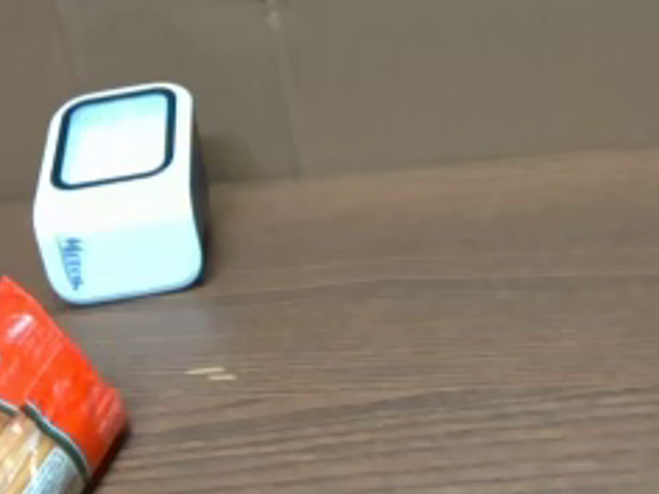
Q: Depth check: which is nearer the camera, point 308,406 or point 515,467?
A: point 515,467
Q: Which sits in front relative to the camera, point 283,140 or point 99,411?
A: point 99,411
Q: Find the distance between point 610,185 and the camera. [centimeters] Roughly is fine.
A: 56
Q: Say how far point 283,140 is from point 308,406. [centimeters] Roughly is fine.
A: 28
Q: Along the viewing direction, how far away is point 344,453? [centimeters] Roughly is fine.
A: 38
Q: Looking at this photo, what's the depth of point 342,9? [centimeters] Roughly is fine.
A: 59
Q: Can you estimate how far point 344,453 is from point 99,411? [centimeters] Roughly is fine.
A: 11
